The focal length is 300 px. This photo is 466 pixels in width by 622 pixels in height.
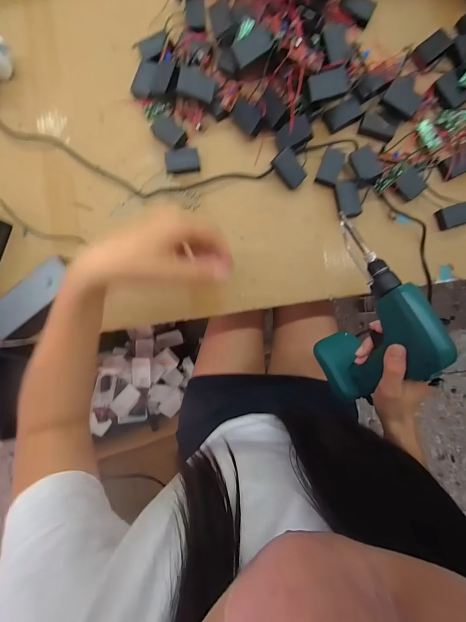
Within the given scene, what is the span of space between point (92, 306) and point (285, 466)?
0.253m

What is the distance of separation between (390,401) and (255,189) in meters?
0.325

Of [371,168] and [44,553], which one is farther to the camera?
[371,168]

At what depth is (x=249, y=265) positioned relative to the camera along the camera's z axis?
435 millimetres

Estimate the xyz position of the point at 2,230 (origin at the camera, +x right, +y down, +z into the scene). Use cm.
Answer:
(-32.5, -11.3, 42.2)

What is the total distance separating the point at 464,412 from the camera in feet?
3.673

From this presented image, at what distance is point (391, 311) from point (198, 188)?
1.007 ft

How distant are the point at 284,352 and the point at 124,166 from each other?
41.7 centimetres

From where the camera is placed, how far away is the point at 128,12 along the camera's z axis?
1.437 feet

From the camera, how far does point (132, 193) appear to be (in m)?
0.435

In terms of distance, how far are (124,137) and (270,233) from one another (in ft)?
0.829

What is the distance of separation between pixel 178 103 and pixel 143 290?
27.4cm

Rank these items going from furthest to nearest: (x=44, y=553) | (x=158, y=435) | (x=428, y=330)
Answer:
(x=158, y=435), (x=428, y=330), (x=44, y=553)

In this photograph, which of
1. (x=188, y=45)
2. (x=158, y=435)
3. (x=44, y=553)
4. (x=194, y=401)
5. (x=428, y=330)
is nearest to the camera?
(x=44, y=553)

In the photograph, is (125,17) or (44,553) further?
(125,17)

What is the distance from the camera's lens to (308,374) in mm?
549

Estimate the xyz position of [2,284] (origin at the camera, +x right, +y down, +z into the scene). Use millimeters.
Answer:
(-335, -39, 434)

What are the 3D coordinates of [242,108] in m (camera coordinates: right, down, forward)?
(0.013, -0.288, 0.425)

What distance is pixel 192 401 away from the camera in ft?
2.014

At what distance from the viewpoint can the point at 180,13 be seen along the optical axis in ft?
1.388

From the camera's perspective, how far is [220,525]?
0.780ft

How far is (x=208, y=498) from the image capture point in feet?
0.858
